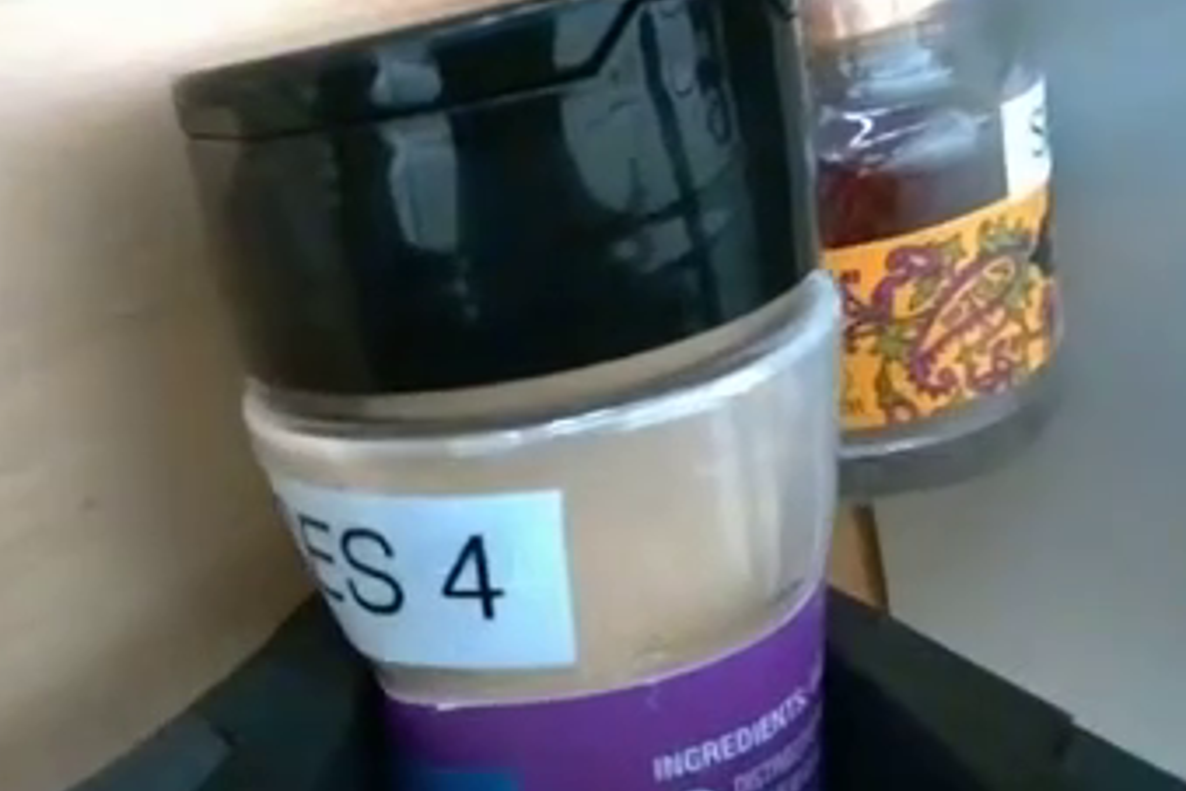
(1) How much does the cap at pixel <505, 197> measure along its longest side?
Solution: My estimate is 3.8cm.
